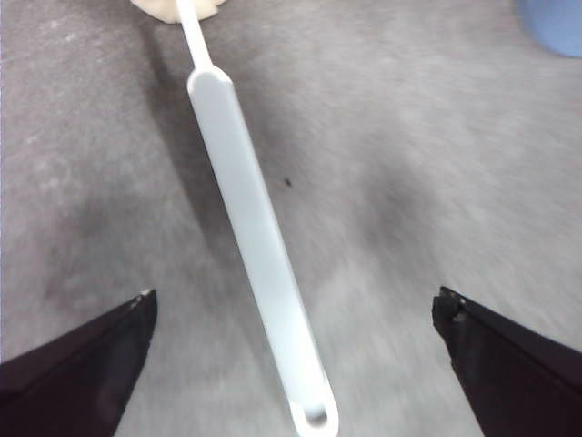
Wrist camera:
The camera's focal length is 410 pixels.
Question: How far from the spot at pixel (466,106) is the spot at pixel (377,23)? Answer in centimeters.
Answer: About 6.3 cm

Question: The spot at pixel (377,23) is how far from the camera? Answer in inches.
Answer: About 8.6 in

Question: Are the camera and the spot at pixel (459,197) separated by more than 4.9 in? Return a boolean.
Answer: True

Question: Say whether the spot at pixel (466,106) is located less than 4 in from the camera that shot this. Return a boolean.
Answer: False

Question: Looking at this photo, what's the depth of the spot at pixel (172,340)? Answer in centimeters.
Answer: About 18.5 cm

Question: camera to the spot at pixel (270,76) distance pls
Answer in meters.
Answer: About 0.209 m

